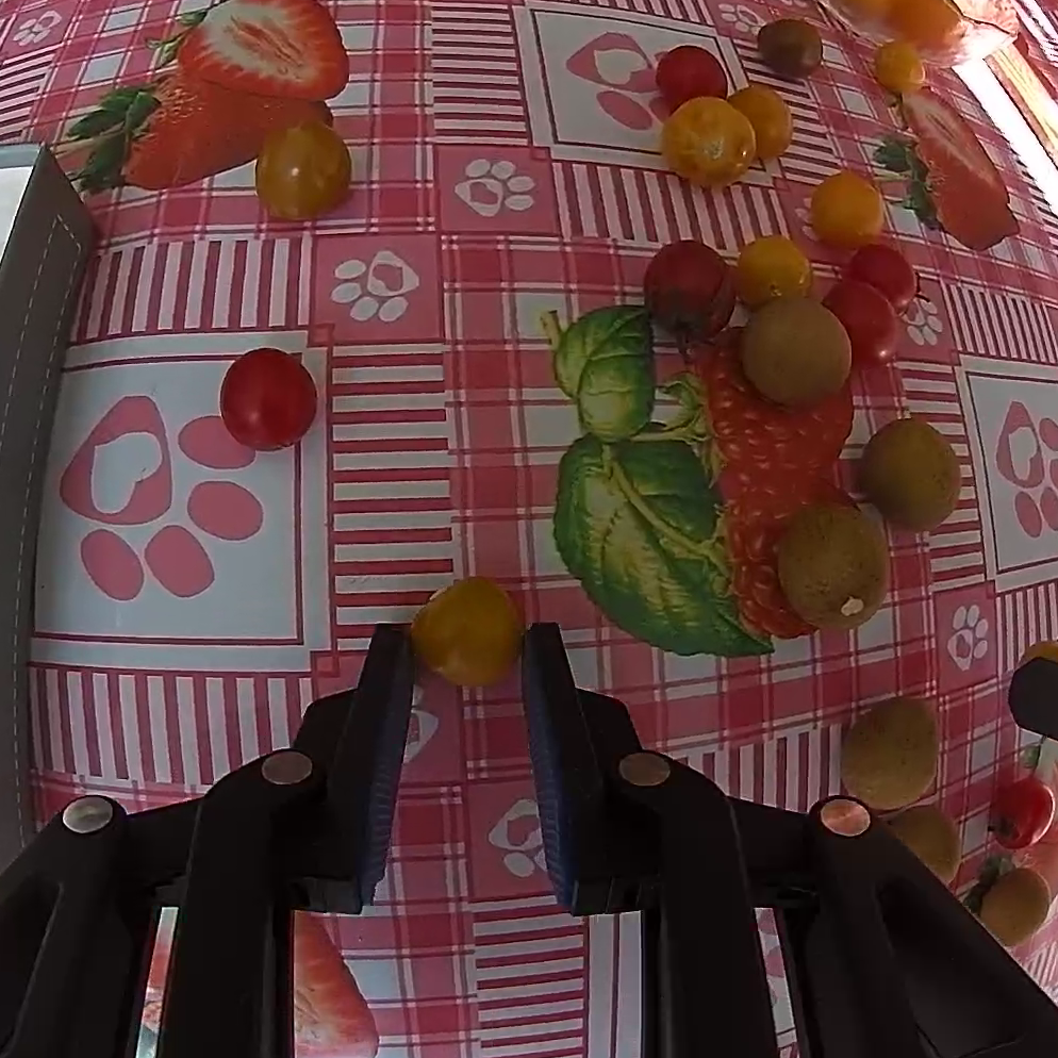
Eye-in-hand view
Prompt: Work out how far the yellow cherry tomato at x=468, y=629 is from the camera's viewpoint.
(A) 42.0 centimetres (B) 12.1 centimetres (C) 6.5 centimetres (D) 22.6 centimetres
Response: (B)

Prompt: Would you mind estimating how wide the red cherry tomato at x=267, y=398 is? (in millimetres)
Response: 19 millimetres

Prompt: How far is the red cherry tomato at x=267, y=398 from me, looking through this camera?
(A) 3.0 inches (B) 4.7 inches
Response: (B)

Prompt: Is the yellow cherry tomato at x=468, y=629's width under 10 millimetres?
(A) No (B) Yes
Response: (A)

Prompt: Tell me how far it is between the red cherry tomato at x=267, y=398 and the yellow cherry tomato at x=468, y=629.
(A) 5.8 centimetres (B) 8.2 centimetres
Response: (A)

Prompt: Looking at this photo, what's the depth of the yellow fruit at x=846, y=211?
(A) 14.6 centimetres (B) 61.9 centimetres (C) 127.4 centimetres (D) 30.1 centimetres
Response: (A)

